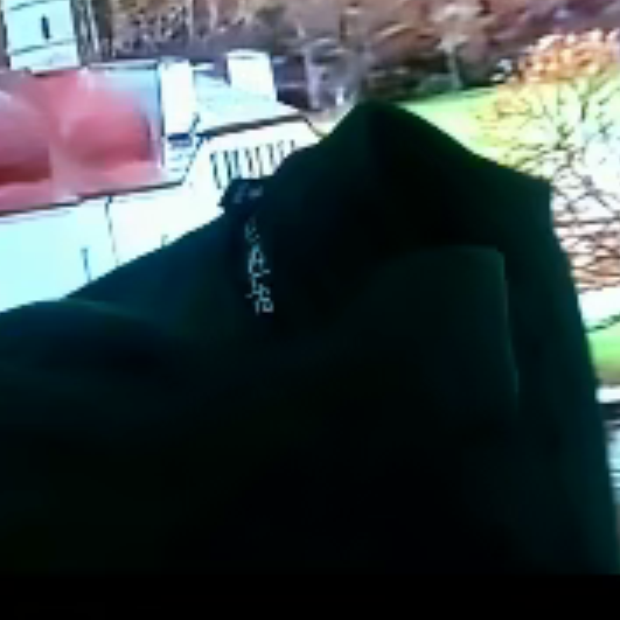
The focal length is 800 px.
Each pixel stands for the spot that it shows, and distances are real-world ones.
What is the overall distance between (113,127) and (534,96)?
150mm

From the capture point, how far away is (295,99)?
0.284m

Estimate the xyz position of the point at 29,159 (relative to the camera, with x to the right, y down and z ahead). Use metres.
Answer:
(-0.108, -0.058, 0.306)

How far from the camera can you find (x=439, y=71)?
0.272 meters

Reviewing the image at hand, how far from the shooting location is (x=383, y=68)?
0.276 metres

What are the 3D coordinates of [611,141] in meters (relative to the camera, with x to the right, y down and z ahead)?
(0.096, -0.054, 0.263)

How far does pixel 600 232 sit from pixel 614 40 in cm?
6.0

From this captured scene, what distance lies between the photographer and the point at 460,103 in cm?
27.2

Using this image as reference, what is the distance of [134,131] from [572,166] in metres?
0.155

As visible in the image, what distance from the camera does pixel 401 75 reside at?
0.901 feet

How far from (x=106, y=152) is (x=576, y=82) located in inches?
6.55

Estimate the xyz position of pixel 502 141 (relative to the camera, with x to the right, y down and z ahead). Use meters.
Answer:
(0.064, -0.056, 0.270)

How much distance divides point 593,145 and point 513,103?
2.9cm

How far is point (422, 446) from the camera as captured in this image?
163mm

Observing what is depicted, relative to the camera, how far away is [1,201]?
31.0cm

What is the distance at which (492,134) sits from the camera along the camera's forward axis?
10.64 inches

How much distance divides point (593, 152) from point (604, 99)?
17 mm

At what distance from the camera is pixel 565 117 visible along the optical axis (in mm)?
265
